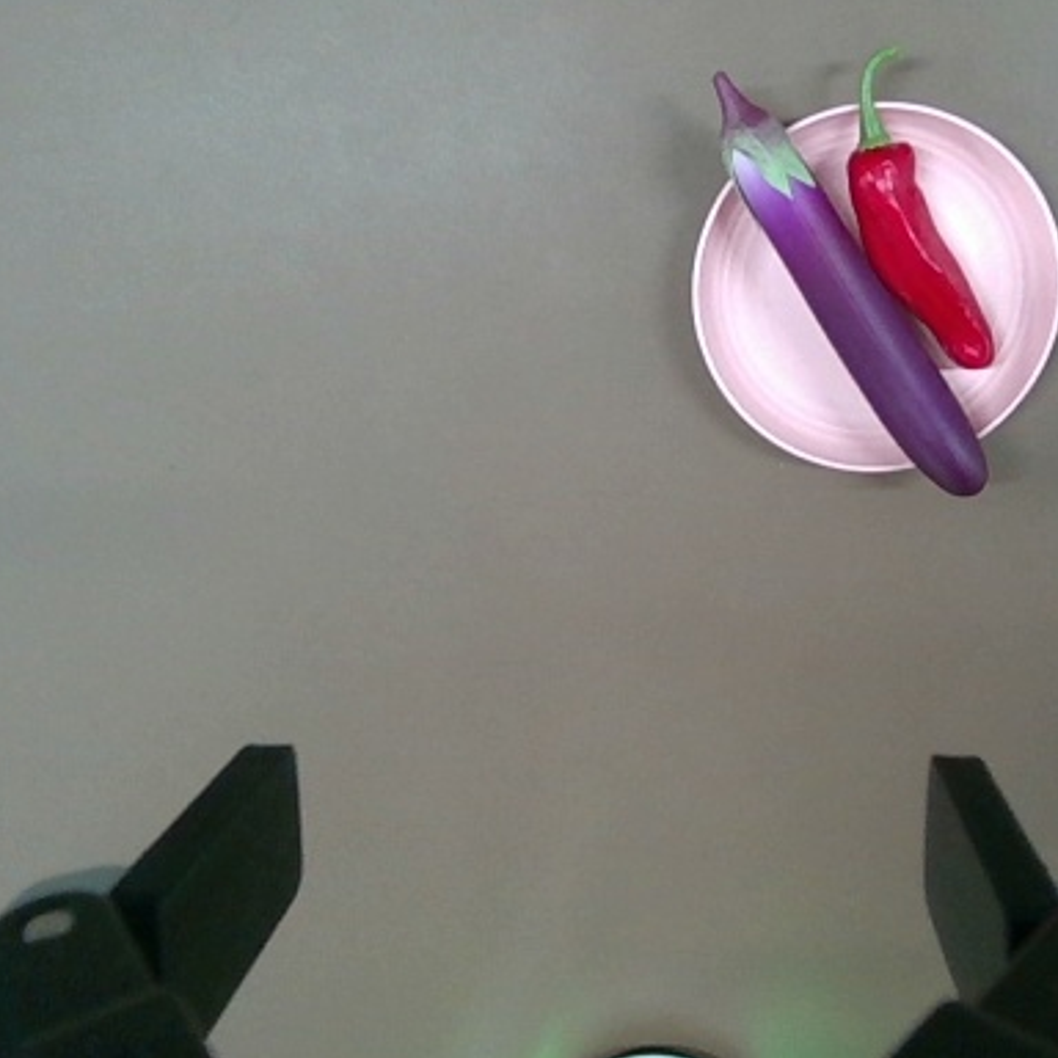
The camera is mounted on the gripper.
1. If you covered the half of the photo that does show the long slim glossy purple eggplant, which half would stay visible, right or left?
Left.
2. If this image were projected onto a see-through screen, is the long slim glossy purple eggplant on the left or right for viewers on the projector's side?
Right.
3. Measuring sideways from the round shallow pink plastic plate @ (778, 373), which edge of the frame, right or left, could a ruler reach only in the longest distance?
Left.
